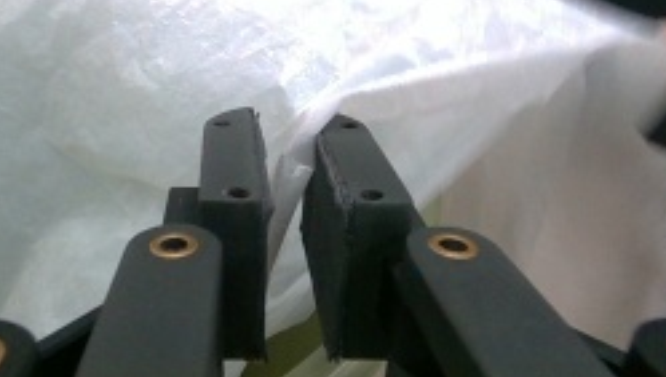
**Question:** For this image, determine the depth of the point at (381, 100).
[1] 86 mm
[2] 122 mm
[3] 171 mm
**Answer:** [2] 122 mm

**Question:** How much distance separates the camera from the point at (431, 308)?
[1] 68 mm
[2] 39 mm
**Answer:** [1] 68 mm

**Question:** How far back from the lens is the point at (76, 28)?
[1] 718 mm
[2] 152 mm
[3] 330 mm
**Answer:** [2] 152 mm

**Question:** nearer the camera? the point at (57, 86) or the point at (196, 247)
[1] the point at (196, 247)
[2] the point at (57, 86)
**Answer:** [1] the point at (196, 247)

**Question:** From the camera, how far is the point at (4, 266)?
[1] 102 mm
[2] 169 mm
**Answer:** [2] 169 mm

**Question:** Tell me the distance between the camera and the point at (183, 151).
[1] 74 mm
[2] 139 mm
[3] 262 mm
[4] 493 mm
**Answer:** [2] 139 mm

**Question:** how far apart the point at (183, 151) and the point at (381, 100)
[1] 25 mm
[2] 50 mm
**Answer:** [2] 50 mm

